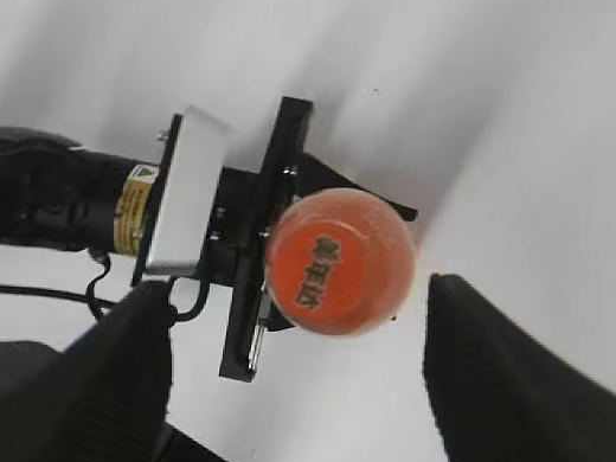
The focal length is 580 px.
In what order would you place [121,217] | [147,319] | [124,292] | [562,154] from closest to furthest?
[147,319], [121,217], [562,154], [124,292]

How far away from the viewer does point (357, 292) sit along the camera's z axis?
176mm

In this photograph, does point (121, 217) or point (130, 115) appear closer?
point (121, 217)

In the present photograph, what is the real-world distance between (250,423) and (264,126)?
216 mm

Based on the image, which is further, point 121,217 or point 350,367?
point 350,367

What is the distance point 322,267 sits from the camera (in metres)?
0.174

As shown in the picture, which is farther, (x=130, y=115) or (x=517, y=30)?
(x=130, y=115)

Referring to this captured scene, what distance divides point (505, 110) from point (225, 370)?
25.0 centimetres

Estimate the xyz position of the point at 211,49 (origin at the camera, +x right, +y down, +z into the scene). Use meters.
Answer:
(-0.074, -0.139, 0.437)

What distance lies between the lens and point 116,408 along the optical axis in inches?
3.58

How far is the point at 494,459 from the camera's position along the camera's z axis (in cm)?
8.8

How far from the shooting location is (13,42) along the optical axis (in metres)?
0.469

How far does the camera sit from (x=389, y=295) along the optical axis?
0.660 ft

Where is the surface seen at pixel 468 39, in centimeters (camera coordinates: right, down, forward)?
(11.2, -13.3, 40.0)

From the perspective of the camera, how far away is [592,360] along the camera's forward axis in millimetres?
382

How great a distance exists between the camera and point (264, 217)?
1.019ft

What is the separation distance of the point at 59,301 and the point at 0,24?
9.15 inches

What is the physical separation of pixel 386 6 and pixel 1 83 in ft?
1.031

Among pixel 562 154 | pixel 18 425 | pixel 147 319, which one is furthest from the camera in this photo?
pixel 562 154

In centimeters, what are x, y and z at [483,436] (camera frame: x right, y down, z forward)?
(2.7, 3.2, 9.2)

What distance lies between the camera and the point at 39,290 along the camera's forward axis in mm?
455

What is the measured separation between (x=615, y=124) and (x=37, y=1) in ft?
1.459

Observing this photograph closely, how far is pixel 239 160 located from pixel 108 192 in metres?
0.131
